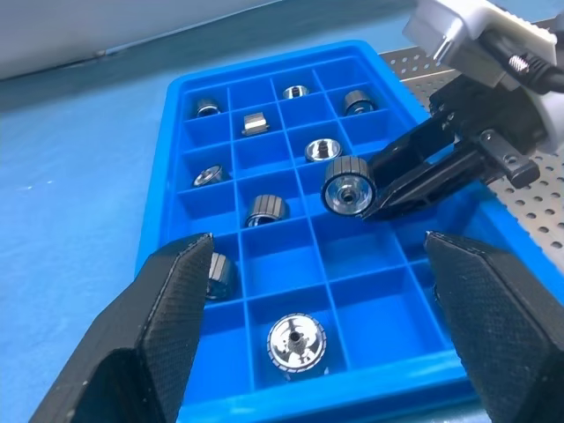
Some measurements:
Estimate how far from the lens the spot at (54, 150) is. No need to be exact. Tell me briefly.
The spot at (54, 150) has a depth from the camera of 46 centimeters.

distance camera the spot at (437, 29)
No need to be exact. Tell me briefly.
The spot at (437, 29) sits 18 centimeters from the camera.

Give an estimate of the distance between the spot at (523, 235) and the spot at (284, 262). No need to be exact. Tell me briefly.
The spot at (523, 235) and the spot at (284, 262) sit about 16 centimeters from each other.

